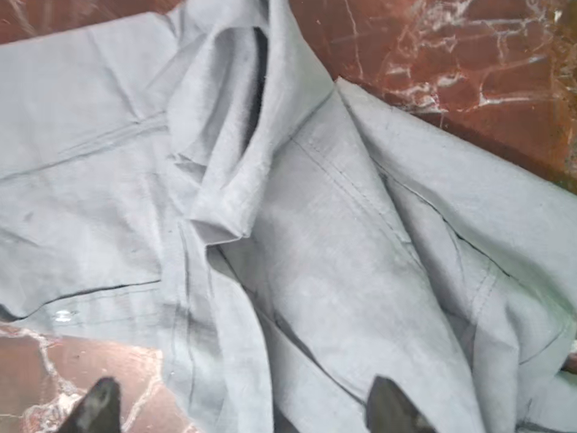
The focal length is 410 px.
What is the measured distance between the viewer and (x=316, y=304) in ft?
0.904

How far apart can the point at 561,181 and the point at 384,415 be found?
0.279 metres

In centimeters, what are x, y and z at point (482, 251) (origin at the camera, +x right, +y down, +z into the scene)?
(12.6, 2.0, 29.7)

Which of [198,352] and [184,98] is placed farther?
[198,352]

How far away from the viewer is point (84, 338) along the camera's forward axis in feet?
1.116

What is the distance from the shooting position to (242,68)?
255 millimetres

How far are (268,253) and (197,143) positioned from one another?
3.41 inches

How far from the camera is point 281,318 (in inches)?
11.25

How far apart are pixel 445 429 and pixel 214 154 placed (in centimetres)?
19.9

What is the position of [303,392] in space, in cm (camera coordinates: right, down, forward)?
(0.7, 10.1, 27.7)

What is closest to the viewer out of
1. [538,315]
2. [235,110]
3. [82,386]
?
[235,110]

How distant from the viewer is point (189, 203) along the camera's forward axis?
30.8 cm

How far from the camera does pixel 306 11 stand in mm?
323

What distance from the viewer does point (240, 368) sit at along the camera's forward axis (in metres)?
0.260

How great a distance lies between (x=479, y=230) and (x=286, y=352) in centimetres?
15.3

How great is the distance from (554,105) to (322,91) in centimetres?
16.0

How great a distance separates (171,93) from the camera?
11.10 inches

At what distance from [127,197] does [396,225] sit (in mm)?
198

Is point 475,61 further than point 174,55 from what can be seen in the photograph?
Yes

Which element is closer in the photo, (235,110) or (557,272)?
(235,110)

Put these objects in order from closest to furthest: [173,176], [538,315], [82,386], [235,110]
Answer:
[235,110] → [538,315] → [173,176] → [82,386]

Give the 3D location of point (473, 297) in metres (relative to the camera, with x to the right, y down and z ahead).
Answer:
(0.113, 0.045, 0.283)

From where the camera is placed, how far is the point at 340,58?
1.054 feet
